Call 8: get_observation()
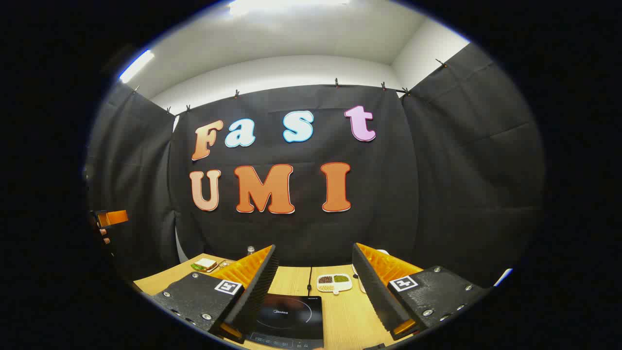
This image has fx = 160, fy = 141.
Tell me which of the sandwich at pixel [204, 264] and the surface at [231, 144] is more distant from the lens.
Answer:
the surface at [231, 144]
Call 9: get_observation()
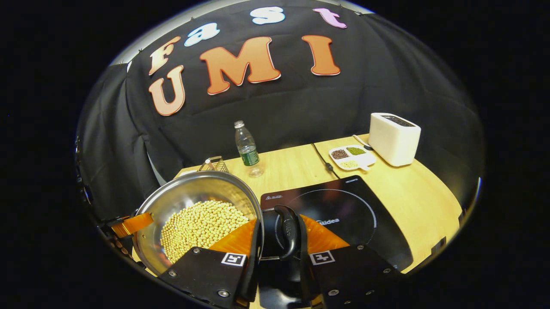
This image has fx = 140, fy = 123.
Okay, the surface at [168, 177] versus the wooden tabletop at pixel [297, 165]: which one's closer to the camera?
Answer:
the wooden tabletop at pixel [297, 165]
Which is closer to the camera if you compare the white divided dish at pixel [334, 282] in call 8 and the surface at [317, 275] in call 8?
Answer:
the white divided dish at pixel [334, 282] in call 8
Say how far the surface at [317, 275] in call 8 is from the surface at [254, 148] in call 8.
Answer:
~89.6 cm
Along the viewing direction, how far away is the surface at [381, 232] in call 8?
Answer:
~83.2 cm
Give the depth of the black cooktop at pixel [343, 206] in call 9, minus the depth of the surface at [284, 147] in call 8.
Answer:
-65.6 cm
